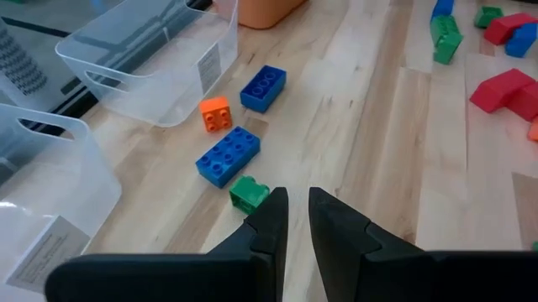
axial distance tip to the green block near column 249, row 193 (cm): 11.7
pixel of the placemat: Not visible.
